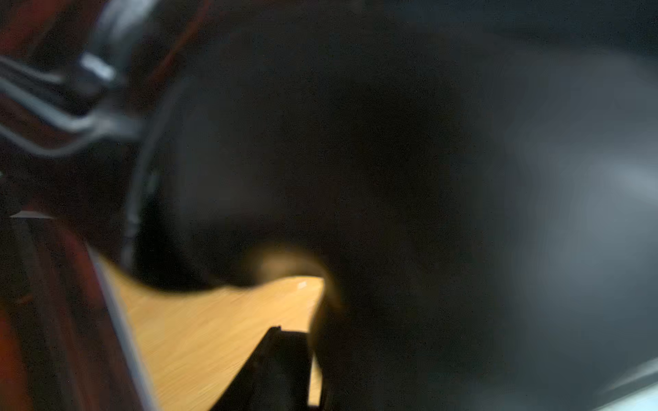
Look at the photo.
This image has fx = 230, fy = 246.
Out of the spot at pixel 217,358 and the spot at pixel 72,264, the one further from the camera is the spot at pixel 72,264.
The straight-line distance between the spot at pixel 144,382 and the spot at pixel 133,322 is eight centimetres.
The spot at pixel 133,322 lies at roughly thirty-five centimetres from the camera.
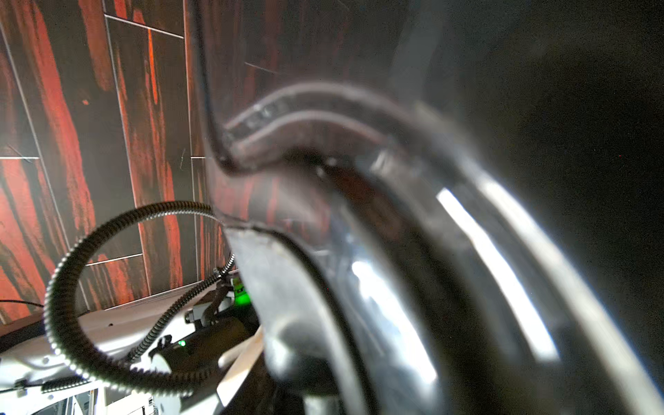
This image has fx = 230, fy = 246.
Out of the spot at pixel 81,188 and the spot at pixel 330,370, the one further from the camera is the spot at pixel 81,188.
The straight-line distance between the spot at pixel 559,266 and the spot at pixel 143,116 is sixty-two centimetres.
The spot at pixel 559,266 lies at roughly seven centimetres from the camera.
